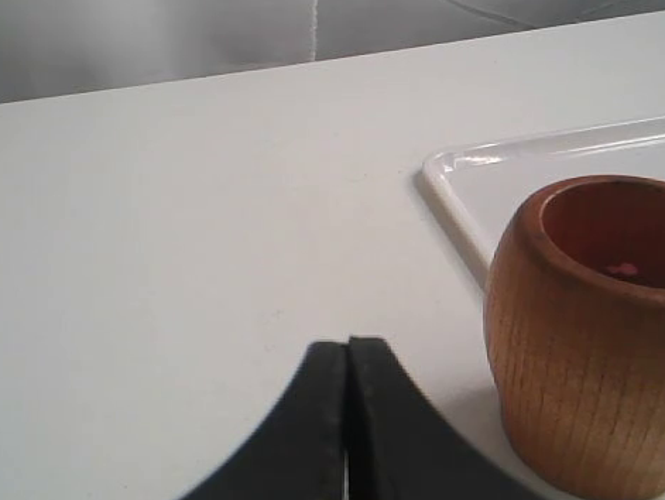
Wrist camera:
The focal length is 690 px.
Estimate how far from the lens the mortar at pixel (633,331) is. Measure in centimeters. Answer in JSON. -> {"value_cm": 21.9}
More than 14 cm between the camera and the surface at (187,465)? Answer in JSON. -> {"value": true}
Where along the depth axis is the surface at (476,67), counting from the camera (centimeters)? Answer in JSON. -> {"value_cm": 59.8}
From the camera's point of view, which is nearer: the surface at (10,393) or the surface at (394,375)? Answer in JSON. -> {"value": "surface at (394,375)"}
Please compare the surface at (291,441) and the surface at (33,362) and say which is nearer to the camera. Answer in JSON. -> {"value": "surface at (291,441)"}
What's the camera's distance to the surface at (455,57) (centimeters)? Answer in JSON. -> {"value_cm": 61.7}
